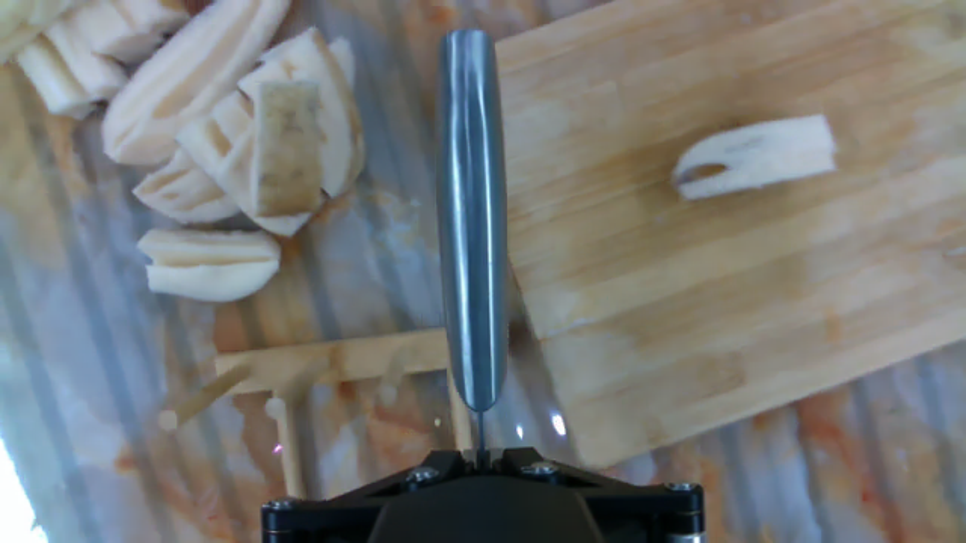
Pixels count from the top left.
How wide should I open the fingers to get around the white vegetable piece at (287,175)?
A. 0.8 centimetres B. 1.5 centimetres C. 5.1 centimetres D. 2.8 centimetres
D. 2.8 centimetres
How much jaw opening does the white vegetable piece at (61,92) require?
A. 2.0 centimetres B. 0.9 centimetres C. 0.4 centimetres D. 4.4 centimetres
A. 2.0 centimetres
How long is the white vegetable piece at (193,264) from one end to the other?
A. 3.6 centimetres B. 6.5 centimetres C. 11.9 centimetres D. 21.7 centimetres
B. 6.5 centimetres
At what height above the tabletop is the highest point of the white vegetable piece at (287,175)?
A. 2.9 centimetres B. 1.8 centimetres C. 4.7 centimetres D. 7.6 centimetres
D. 7.6 centimetres
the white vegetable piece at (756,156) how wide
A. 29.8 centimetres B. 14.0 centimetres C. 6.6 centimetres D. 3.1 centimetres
D. 3.1 centimetres
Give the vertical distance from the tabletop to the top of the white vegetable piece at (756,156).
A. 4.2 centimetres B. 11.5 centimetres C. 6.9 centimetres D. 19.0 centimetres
A. 4.2 centimetres
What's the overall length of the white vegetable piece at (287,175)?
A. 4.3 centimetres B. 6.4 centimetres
B. 6.4 centimetres
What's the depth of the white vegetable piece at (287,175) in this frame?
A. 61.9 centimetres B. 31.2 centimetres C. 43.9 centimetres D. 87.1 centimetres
B. 31.2 centimetres
